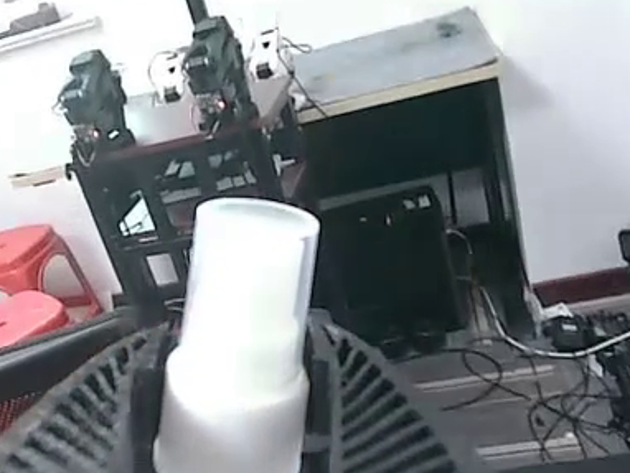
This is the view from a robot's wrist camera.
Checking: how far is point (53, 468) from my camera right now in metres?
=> 0.09 m
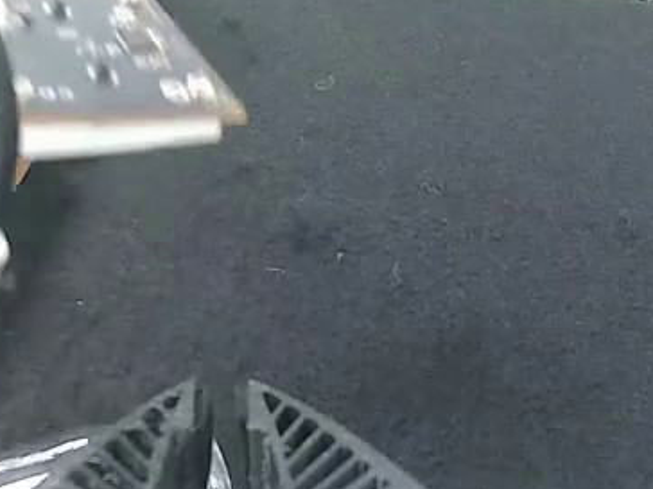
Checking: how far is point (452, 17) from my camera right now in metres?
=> 0.37 m
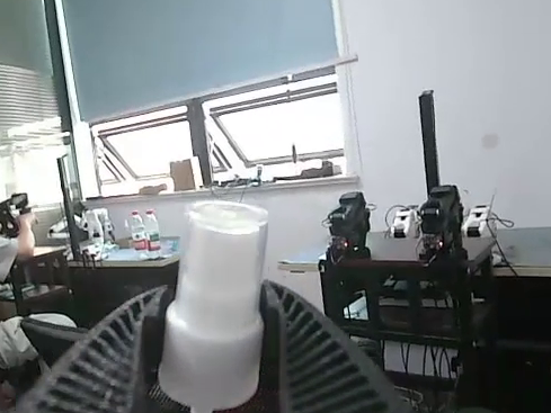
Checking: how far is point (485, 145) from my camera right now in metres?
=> 1.69 m
